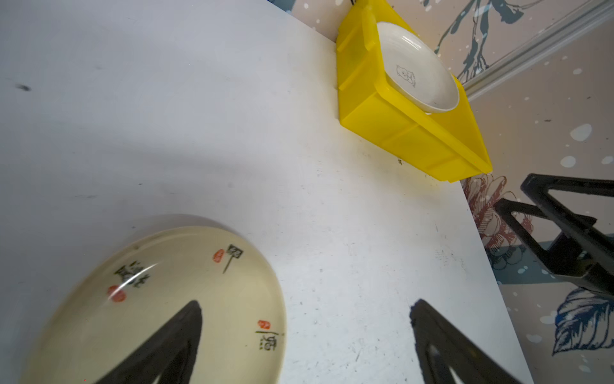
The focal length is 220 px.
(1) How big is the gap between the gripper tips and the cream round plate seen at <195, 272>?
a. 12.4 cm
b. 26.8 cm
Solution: a.
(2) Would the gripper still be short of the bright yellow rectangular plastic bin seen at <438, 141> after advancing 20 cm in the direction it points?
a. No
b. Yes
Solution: b.
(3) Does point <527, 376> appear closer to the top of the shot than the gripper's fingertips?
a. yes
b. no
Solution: b.
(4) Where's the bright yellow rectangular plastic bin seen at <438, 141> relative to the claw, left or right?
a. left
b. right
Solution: b.
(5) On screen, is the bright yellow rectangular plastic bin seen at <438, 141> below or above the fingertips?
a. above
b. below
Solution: a.
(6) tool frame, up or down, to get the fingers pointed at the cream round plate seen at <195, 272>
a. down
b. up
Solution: a.
